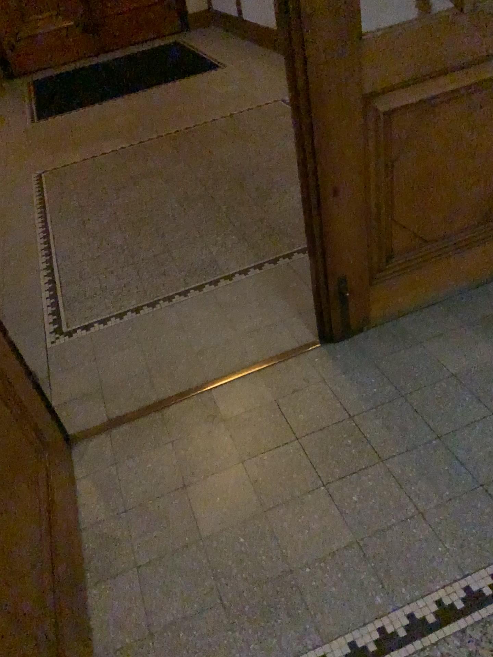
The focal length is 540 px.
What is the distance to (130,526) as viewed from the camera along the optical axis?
167cm

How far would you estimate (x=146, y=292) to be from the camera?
271cm

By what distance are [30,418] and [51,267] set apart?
172 cm

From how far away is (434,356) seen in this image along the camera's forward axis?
1.99 meters

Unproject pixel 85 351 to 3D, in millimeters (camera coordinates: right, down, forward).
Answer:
(-715, 134, 2418)

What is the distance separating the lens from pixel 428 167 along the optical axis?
6.08 ft

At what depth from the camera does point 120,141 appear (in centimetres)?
466

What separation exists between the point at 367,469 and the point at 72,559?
0.89 meters

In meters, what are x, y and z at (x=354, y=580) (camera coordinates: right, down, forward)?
(0.29, 0.68, 1.42)

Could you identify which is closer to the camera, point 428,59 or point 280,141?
point 428,59

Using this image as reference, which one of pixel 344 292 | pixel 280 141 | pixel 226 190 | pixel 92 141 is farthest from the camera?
pixel 92 141

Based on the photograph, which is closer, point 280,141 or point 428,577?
point 428,577

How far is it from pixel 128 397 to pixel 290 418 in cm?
66

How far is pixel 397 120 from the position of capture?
172 centimetres

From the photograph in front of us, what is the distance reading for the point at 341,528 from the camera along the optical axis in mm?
1542

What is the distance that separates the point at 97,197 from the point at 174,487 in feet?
8.38

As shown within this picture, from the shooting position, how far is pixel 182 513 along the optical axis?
168cm

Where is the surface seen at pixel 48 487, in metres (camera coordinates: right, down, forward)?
(-0.55, 0.47, 1.52)

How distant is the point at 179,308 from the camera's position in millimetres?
2551

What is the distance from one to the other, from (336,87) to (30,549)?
1.46 meters

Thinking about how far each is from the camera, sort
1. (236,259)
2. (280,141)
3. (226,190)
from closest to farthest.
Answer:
(236,259), (226,190), (280,141)

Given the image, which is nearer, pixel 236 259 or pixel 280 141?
pixel 236 259

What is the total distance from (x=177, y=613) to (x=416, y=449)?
85 centimetres
